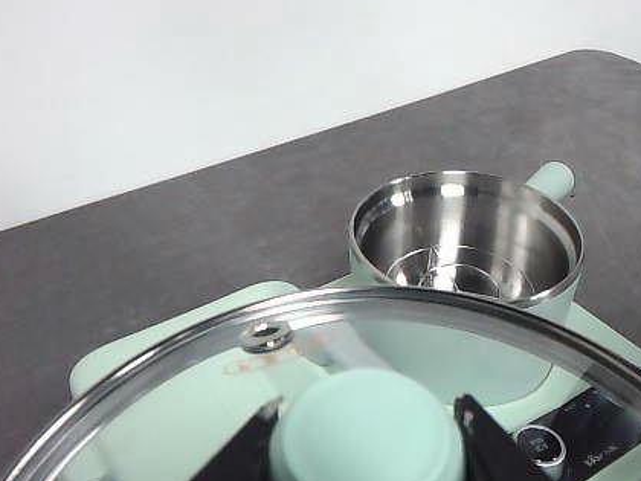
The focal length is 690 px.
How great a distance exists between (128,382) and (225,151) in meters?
0.677

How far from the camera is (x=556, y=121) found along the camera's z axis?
2.926 ft

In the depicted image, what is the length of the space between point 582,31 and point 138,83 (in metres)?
0.709

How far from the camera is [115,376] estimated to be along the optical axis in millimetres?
174

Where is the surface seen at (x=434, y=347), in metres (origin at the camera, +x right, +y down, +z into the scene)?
(0.031, 0.029, 0.184)

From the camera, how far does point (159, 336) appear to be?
1.541 feet

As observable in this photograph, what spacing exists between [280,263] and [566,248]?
0.295 meters

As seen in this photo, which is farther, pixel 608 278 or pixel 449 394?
pixel 608 278

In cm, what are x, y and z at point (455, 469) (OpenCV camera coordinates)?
(1.9, 3.2, 9.6)

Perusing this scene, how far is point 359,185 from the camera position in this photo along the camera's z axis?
78.0 centimetres

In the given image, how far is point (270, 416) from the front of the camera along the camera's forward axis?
0.114 m

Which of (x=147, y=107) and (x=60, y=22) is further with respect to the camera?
(x=147, y=107)

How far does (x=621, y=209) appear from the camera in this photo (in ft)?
2.384

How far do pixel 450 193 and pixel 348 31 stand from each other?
0.392 meters

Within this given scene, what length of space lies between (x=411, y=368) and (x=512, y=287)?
323mm

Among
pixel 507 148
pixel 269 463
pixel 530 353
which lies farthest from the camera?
pixel 507 148

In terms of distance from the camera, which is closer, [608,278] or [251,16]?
[608,278]

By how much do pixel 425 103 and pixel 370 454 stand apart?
88.1 cm

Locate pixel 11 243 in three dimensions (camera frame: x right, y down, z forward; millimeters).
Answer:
(-304, 3, 712)

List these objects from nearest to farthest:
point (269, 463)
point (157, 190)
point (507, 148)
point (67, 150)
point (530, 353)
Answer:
point (269, 463) < point (530, 353) < point (67, 150) < point (157, 190) < point (507, 148)

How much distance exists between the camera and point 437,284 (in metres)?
0.506

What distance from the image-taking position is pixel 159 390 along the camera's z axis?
0.176 meters

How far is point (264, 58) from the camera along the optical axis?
0.799 m
